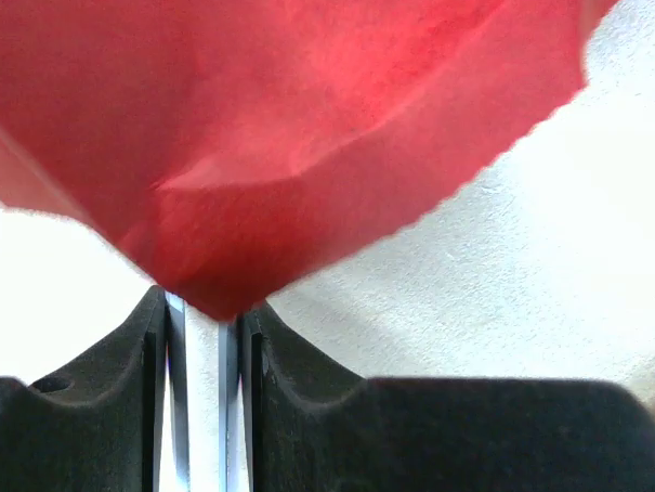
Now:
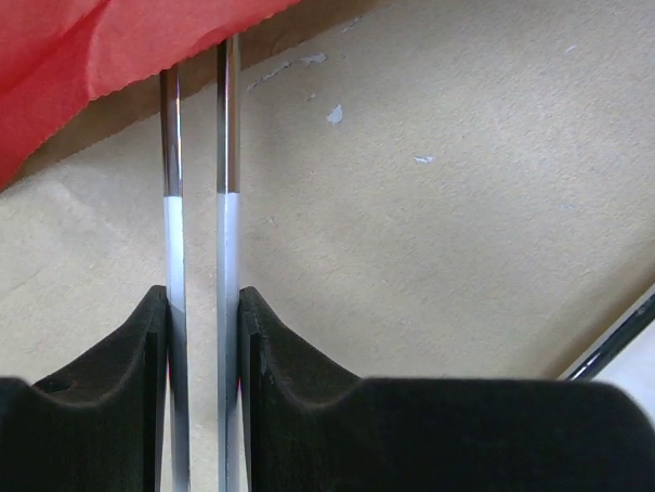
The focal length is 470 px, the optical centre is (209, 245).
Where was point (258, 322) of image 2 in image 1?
on the gripper
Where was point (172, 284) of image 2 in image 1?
moved
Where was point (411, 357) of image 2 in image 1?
hidden
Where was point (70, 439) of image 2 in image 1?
on the gripper
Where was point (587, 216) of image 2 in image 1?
out of view
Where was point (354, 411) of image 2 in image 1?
on the gripper
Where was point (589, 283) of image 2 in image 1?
out of view
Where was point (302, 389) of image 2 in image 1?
on the gripper
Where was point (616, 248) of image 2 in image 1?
out of view
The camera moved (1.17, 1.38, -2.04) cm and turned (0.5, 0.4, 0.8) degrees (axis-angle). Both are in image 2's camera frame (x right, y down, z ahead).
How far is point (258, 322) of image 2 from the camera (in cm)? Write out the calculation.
In image 1: it moves with the camera, so can't triangulate
Estimated depth ≈ 10.9 cm
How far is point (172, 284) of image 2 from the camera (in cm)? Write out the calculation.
In image 1: it moved, so can't triangulate
Estimated depth ≈ 13.9 cm
